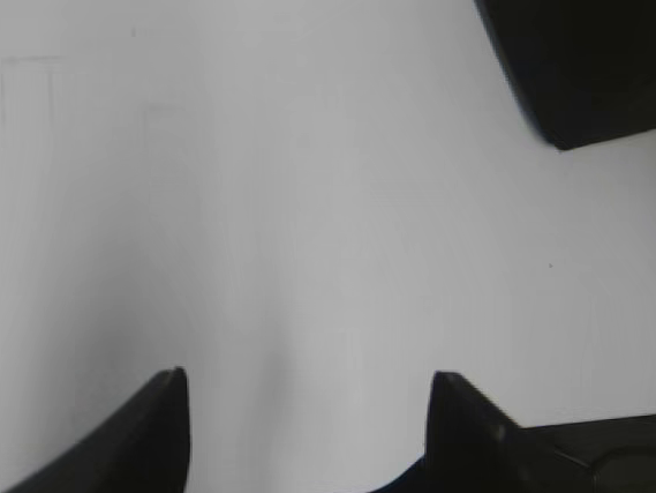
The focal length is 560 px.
The axial distance from the jaws to the bag located at (586, 64) is 7.4 inches.
The planar move that aligns the end effector with the bag located at (586, 64) is 5.3 inches right and 2.6 inches up.
